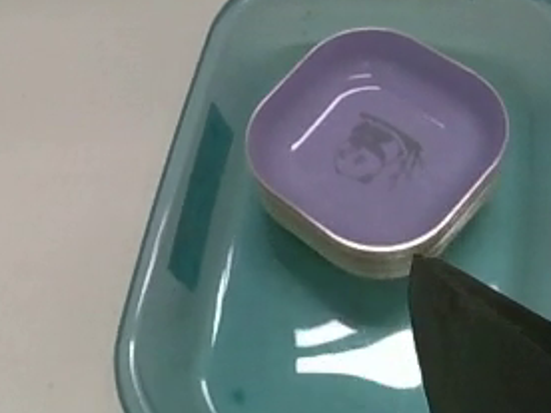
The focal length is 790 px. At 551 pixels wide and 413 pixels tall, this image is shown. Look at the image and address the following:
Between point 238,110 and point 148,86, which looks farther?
point 148,86

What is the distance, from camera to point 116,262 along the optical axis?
0.566m

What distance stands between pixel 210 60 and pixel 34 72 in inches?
7.95

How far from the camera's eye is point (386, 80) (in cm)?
52.8

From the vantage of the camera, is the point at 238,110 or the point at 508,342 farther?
the point at 238,110

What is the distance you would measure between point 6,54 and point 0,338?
25.6 cm

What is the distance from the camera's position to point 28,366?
0.538 metres

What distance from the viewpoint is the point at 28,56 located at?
2.167 feet

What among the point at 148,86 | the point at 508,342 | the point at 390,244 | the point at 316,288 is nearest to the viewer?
the point at 508,342

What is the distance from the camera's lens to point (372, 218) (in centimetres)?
49.0

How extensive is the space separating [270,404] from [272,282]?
3.24 inches

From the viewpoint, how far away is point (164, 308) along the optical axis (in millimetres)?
484

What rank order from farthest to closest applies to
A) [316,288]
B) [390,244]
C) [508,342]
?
[316,288], [390,244], [508,342]

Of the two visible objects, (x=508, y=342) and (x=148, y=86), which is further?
(x=148, y=86)

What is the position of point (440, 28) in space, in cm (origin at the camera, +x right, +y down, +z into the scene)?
(11.4, -12.4, 55.6)

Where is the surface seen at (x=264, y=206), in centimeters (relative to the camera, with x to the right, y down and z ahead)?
(-0.8, 0.0, 51.9)

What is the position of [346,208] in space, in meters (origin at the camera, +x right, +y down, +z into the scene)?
(0.043, 0.001, 0.493)

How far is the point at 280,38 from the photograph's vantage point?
1.822ft

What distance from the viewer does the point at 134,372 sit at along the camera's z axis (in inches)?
17.29

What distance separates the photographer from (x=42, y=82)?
0.646 meters

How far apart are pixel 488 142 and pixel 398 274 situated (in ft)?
0.326

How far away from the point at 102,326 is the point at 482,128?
0.285 metres

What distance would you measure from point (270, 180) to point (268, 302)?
9.1 centimetres
